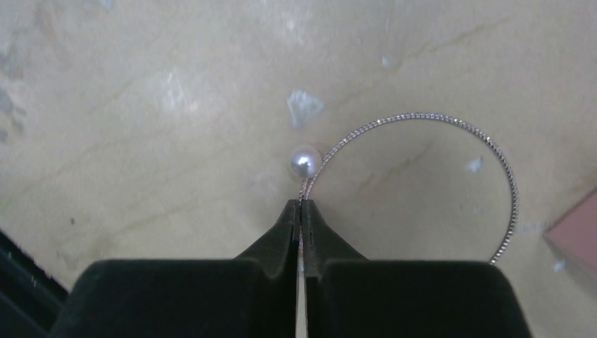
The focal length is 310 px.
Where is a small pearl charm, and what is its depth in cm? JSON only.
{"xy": [305, 161], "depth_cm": 14.9}
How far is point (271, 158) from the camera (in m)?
0.151
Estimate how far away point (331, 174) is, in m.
0.151
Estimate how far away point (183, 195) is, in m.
0.160
